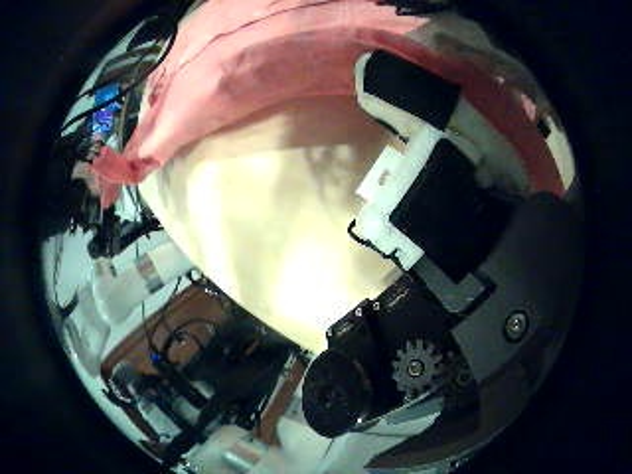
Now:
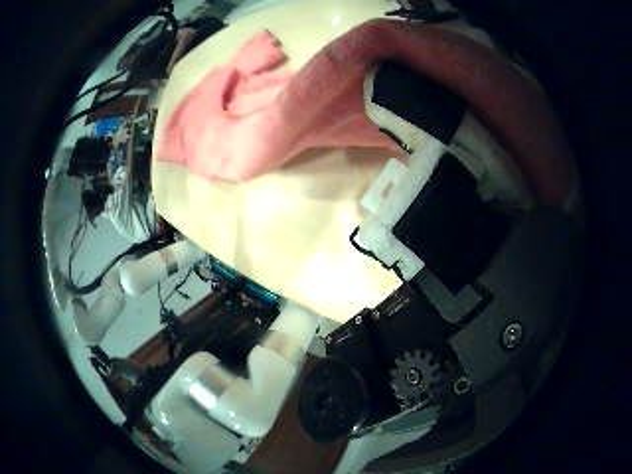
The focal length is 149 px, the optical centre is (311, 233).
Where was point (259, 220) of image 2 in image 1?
[303, 271]
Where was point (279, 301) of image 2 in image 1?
hidden
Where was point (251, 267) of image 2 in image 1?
[272, 317]
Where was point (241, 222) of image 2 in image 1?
[260, 260]
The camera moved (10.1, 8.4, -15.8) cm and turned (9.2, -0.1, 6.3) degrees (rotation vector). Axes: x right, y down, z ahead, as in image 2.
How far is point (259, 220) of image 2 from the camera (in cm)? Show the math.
In image 1: (303, 271)
Lens distortion: small
Without the rotation = (303, 271) rotated by (-9.2, 0.1, -6.3) degrees = (309, 298)
Parallax in y = 298 - 220 = 78 px
Pixels from centre = 298 - 233 = 65 px
Depth = (focal length * move down - pixels from centre * move ahead) / parallax = (149 * 8.4 - 65 * (-15.8)) / 78 = (1251.6 - (-1027)) / 78 = 2278.6 / 78 = 29.2 cm
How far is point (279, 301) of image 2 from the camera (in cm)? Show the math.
In image 1: hidden, so can't triangulate
Depth ~ 40.8 cm
